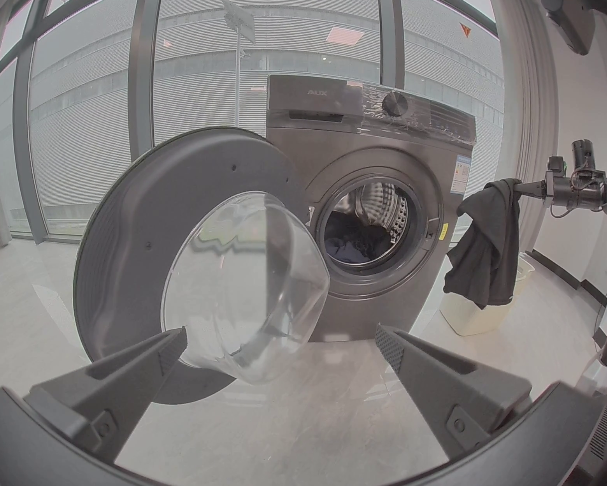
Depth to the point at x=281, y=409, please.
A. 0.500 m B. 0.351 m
A
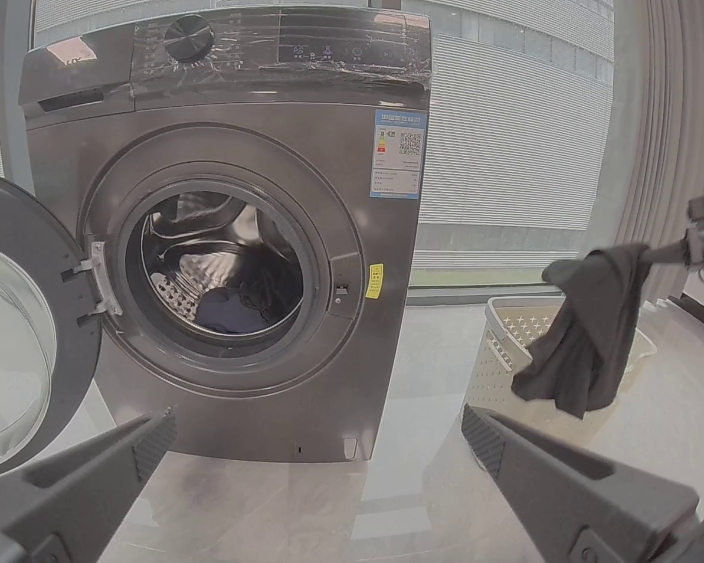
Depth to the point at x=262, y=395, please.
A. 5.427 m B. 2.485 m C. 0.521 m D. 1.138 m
C
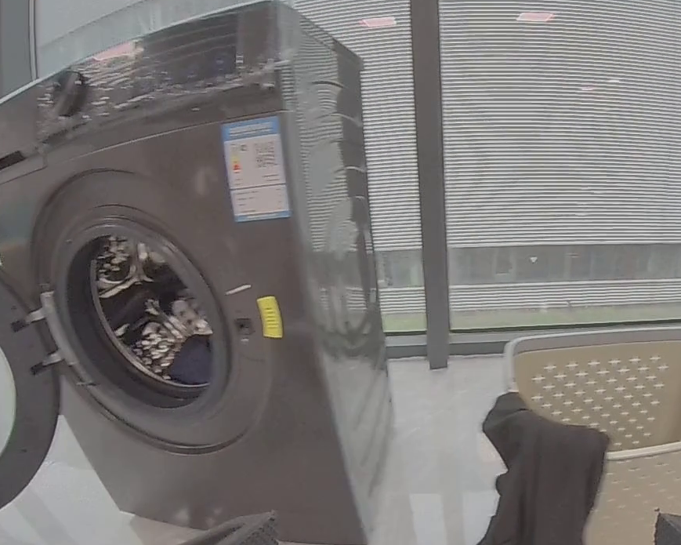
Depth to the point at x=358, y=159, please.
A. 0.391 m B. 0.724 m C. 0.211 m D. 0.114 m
B
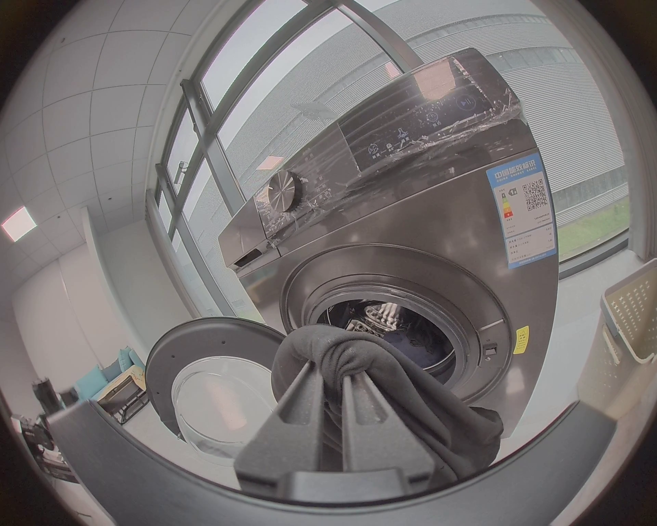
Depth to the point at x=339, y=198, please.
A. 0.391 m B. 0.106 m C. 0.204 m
C
